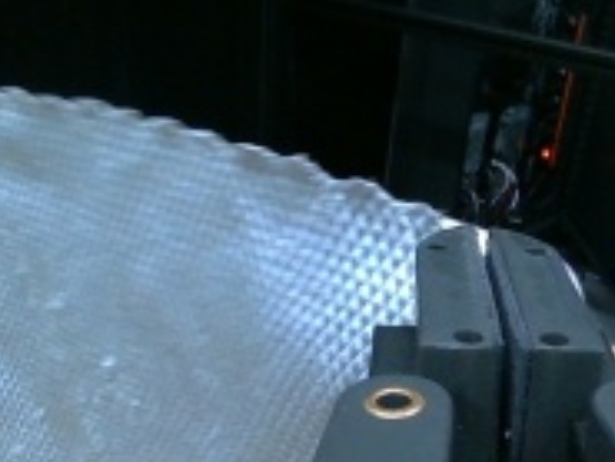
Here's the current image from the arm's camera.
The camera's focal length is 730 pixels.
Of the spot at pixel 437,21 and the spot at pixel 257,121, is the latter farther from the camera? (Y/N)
Y

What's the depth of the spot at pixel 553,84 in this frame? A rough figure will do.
About 2.0 m.

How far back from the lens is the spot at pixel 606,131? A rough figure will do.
About 1.8 m from the camera.

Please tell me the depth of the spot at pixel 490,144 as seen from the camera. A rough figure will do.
Estimated at 1.9 m.

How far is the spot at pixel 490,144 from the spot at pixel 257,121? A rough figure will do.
Approximately 0.7 m.

